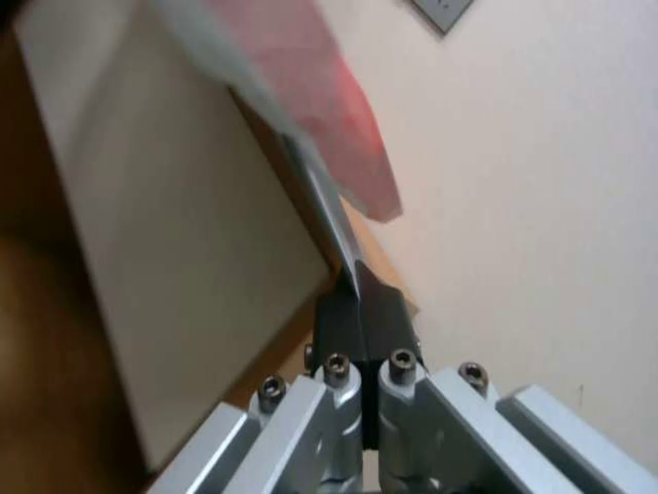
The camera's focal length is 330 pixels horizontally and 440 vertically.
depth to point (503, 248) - 17.8 in
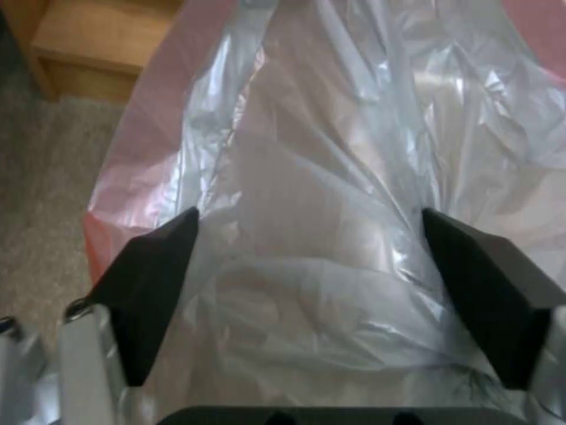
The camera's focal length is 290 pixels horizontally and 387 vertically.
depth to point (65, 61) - 13.8 in
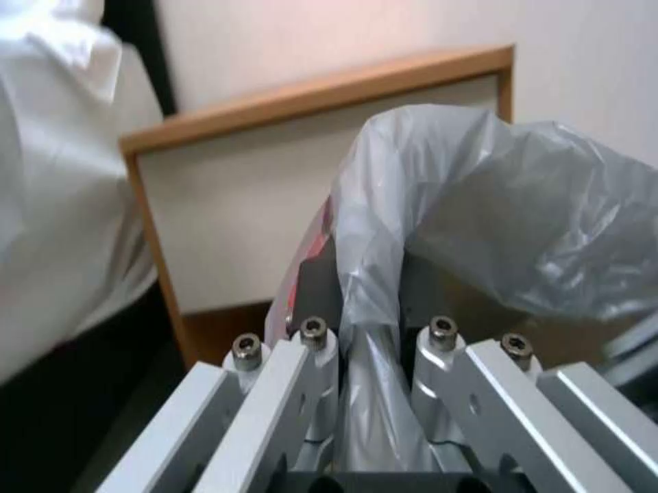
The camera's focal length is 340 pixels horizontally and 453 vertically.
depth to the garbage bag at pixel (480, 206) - 5.2 in
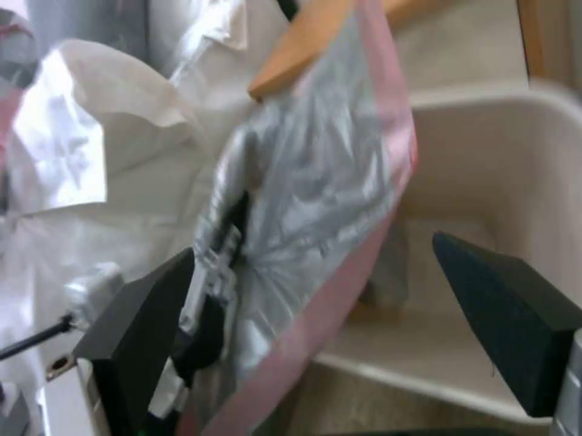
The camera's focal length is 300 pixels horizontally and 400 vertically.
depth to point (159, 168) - 16.5 in
